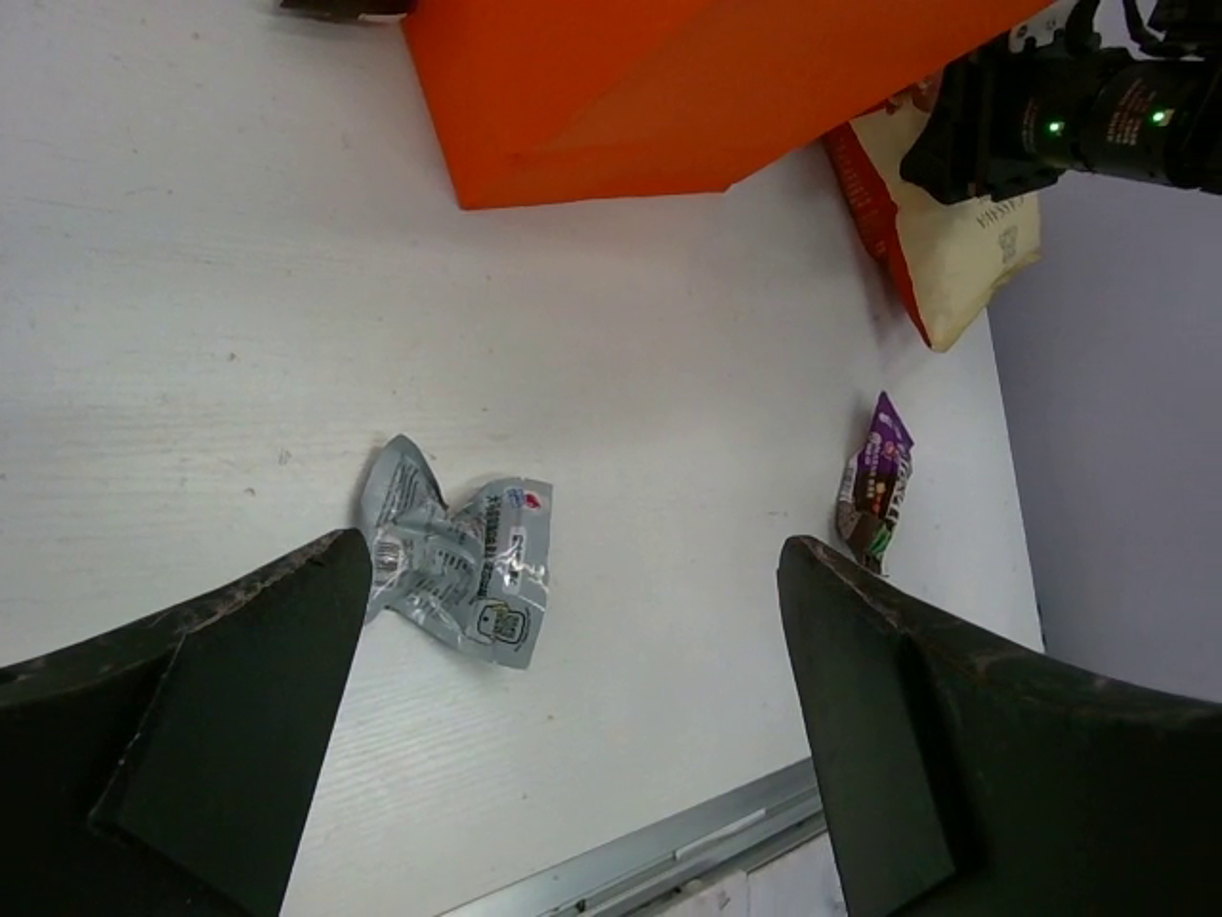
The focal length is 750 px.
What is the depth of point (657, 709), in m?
0.409
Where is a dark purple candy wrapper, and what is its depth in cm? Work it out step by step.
Pixel: (871, 486)
Endpoints: (844, 471), (903, 488)
Size in pixels = sqrt((903 - 844)**2 + (488 - 471)**2) = 61 px
True size ~ 4.1 cm
Distance from the camera = focal length * true size / size in pixels = 750 * 4.1 / 61 = 50.4 cm
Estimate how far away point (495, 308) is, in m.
0.383
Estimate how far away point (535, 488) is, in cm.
35.8
